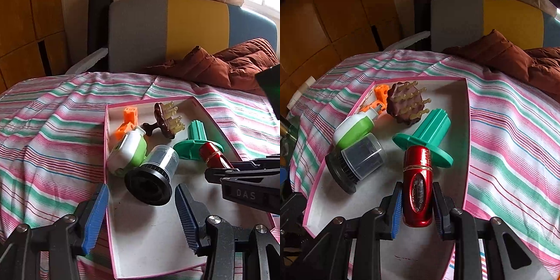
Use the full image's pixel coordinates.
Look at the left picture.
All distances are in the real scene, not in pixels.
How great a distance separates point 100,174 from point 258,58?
68.8 centimetres

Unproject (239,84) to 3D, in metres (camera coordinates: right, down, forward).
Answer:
(0.300, -0.170, 0.418)

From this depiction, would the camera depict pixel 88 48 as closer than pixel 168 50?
No

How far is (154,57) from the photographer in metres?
0.934

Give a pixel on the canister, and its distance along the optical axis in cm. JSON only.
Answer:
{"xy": [214, 156], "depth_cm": 19.6}

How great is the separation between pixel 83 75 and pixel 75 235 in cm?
55.5

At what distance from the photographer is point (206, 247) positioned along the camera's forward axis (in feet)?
0.203

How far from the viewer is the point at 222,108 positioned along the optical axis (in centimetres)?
34.5

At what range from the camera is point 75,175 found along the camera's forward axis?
0.243 m

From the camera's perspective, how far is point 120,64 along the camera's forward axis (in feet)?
3.308

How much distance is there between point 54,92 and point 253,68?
65.6 cm

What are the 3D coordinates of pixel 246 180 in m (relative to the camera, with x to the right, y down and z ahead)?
(0.085, 0.032, 0.111)

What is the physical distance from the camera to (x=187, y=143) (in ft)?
0.765

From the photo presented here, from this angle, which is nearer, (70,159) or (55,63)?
(70,159)

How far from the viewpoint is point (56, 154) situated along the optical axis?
279 mm

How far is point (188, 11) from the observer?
73.1 centimetres

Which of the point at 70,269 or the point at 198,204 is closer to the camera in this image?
the point at 70,269

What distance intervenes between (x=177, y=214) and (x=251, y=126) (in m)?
0.272
